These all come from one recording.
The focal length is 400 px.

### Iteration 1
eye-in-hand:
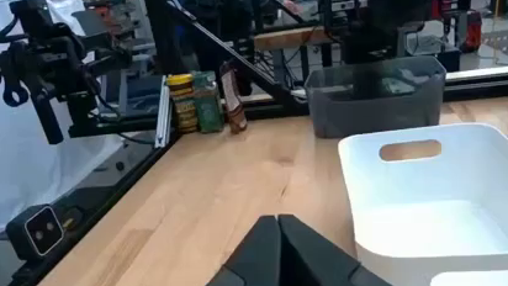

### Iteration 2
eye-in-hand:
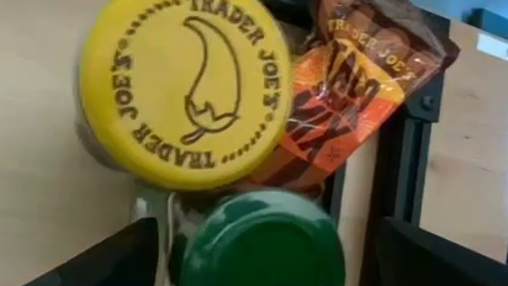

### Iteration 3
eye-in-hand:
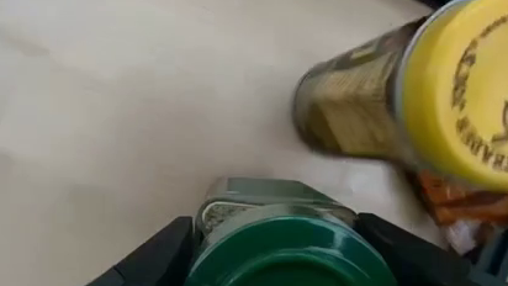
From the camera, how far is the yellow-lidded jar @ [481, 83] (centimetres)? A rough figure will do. 10
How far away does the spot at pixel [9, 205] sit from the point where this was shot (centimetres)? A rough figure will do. 17
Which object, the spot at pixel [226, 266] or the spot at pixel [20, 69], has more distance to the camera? spot at pixel [20, 69]
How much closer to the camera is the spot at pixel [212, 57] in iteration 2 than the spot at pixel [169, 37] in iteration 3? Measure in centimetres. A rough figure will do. 9
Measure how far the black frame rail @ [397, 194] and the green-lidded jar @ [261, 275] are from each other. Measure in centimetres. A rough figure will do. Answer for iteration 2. 15
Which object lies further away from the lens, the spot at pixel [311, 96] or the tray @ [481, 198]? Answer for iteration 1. spot at pixel [311, 96]
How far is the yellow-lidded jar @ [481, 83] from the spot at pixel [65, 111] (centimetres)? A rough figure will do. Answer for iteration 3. 16
